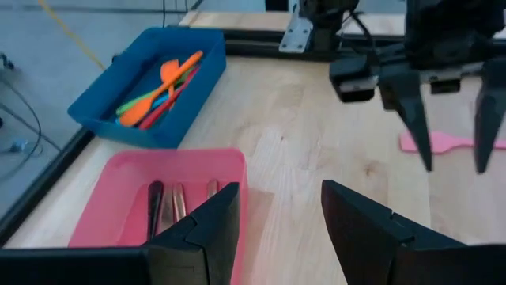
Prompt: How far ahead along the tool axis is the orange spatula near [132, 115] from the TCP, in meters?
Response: About 0.359 m

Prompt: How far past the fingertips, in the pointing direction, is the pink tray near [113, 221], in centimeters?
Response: About 18.5 cm

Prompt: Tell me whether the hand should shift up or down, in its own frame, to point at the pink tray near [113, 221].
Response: Down

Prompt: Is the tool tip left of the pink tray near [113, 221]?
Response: Nope

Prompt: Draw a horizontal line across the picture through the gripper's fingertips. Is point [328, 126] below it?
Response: Nope

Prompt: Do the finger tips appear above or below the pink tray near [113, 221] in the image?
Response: Above

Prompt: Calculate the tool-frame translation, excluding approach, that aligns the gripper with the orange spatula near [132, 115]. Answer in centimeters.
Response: 23.6 cm to the left and 5.3 cm down

